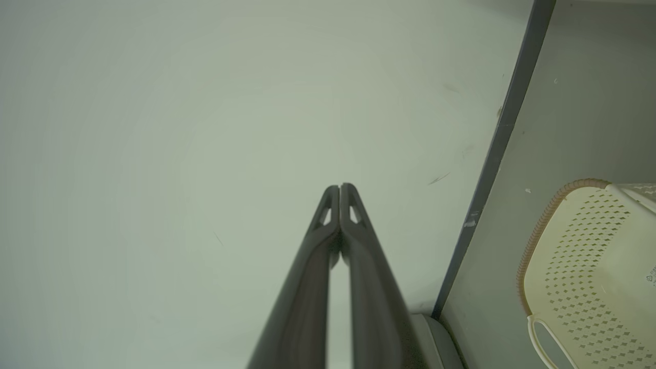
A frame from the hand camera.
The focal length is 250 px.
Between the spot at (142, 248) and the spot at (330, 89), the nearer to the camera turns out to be the spot at (330, 89).
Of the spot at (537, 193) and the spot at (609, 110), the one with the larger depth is the spot at (537, 193).
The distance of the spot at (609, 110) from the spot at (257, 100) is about 57.2 cm.
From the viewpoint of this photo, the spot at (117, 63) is 41.0 cm away.
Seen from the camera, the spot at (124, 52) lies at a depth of 40.2 cm.
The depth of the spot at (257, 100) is 47.1 cm.
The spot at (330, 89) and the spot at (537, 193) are 48.2 cm apart.
